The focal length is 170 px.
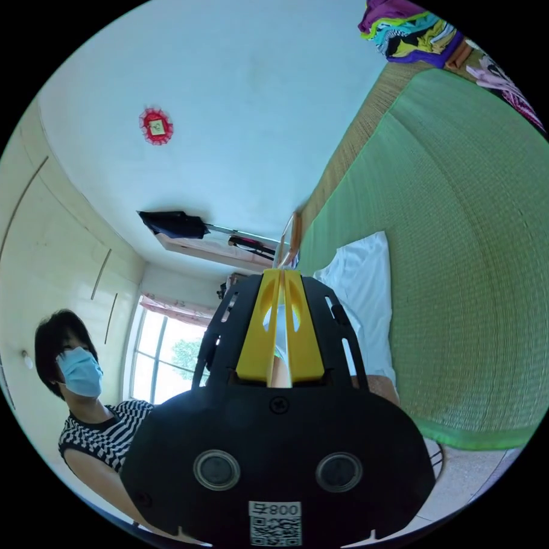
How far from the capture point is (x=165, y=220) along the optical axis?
1.839 meters

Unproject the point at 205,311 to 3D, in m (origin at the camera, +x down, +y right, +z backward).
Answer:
(0.868, -1.633, -3.765)

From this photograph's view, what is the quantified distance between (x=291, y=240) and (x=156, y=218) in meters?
1.795

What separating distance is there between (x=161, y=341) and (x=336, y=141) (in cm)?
494.5

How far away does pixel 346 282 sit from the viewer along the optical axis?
579 mm

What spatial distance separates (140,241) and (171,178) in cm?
210.4

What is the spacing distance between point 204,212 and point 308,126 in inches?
55.94

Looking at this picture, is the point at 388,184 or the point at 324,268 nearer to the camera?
the point at 388,184

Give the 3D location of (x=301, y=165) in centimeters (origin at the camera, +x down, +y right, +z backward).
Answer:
(-82.2, 19.5, -111.8)

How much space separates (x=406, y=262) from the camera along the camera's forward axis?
13.09 inches

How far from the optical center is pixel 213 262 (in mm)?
3089

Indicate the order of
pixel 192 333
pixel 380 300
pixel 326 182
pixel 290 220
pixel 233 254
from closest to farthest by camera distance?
pixel 380 300, pixel 326 182, pixel 290 220, pixel 233 254, pixel 192 333

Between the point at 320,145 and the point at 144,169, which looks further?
the point at 144,169

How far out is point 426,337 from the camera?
23.2cm

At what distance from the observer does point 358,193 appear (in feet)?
2.048

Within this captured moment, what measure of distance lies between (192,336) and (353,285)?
4.201m

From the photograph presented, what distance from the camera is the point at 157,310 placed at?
3539mm

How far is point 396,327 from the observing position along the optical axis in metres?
0.319

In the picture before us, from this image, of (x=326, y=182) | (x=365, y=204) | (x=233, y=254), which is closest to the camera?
(x=365, y=204)

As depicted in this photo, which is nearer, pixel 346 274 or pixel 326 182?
pixel 346 274

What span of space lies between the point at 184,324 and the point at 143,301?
1.226 meters

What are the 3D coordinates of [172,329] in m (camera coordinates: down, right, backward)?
(1.355, -2.558, -3.710)

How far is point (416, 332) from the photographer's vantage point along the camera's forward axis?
0.850 ft
